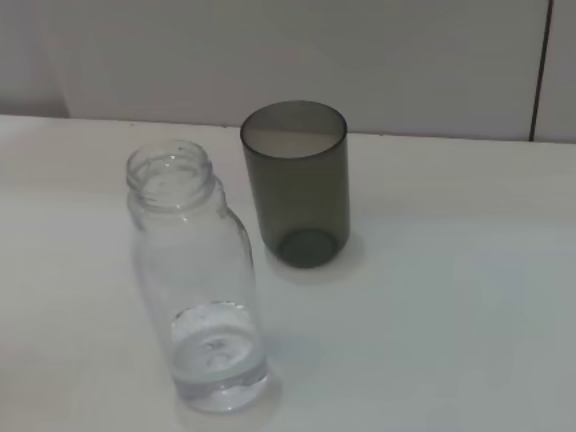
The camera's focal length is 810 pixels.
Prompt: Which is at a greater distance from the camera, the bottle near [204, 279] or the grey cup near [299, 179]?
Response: the grey cup

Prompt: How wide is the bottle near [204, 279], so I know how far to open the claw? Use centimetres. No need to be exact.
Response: about 6 centimeters

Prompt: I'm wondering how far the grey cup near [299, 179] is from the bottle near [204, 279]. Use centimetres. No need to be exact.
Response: about 12 centimeters

